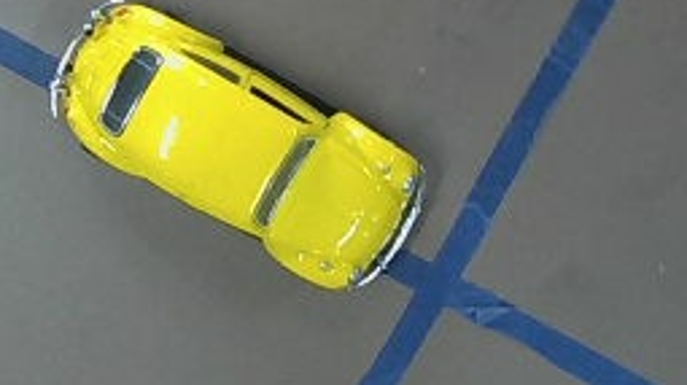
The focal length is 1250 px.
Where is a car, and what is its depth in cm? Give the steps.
Position in the image: (146, 87)
Endpoints: (71, 46), (403, 241)
Size in the image = √((403 - 71)² + (241 - 46)²) = 385 px
Physical size ≈ 11.4 cm
Distance from the camera = focal length × physical size / size in the image = 1250 × 11.4 / 385 = 37.0 cm
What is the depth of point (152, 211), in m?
0.389
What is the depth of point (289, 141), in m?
0.353
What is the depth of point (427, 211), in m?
0.387
